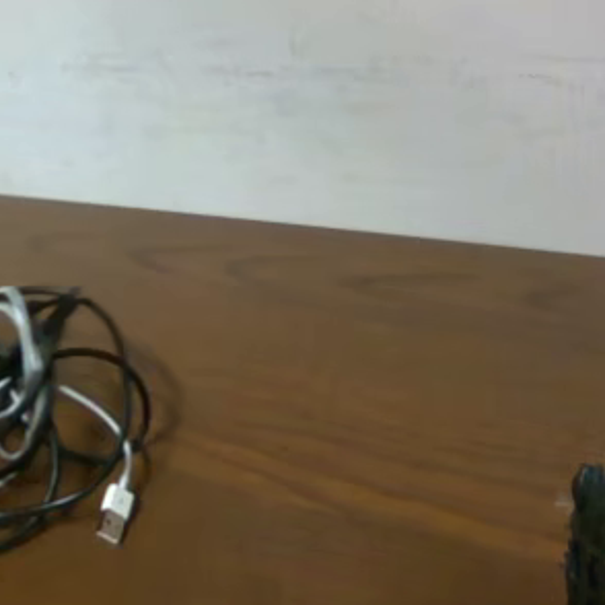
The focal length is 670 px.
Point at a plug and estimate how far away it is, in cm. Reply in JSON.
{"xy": [120, 499], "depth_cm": 33.4}
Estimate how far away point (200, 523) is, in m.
0.322
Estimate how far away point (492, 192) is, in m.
0.555
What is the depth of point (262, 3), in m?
0.557
